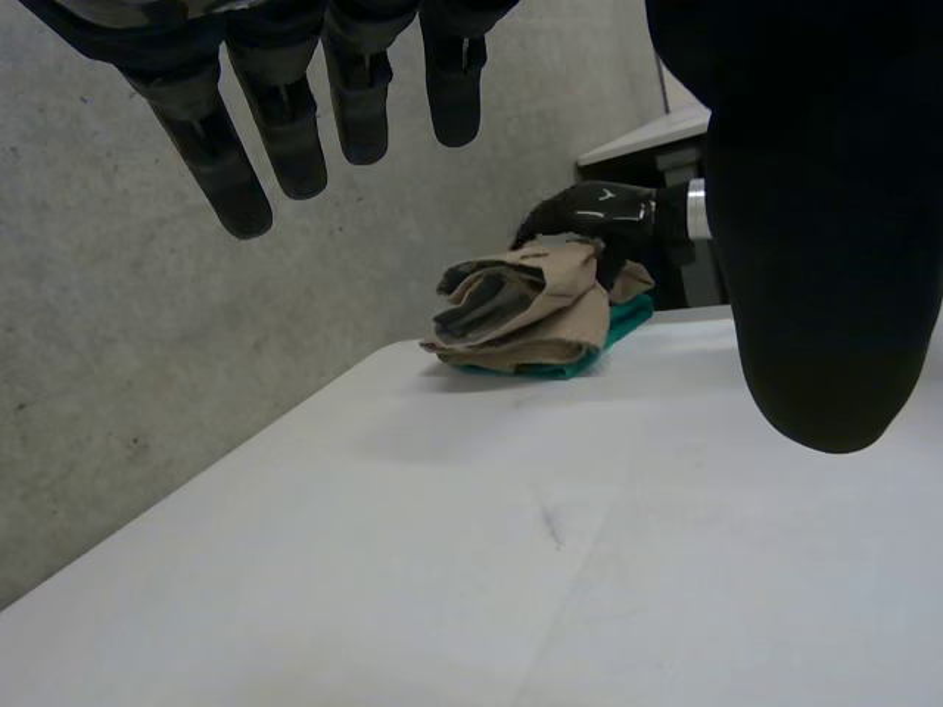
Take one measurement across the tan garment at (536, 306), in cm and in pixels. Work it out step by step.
Real span ≈ 12.9 cm
Opposite edges: (527, 246), (545, 362)
Span in pixels = √((545 − 527)² + (362 − 246)²) = 117 px
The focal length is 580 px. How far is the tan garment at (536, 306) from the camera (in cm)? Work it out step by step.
Distance = focal length × real span / span in pixels = 580 × 12.9 / 117 = 63.9 cm
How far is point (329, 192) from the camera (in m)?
0.930
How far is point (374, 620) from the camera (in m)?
0.379
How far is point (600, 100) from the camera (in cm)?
191.9
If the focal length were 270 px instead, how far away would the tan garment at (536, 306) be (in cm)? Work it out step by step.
Distance = focal length × real span / span in pixels = 270 × 12.9 / 117 = 29.8 cm
